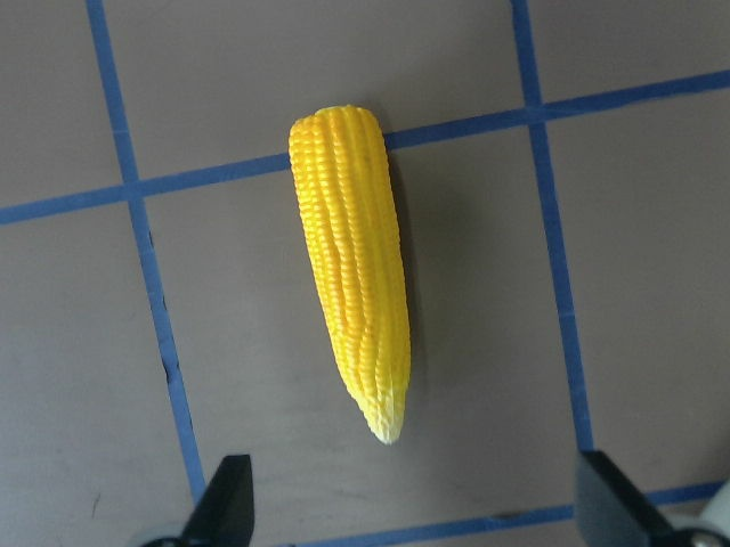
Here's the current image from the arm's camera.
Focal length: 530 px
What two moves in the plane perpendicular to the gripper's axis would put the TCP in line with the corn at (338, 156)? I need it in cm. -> Go 2.8cm to the left and 10.6cm up.
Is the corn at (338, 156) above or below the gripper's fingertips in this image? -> In the image, the corn at (338, 156) is above the gripper's fingertips.
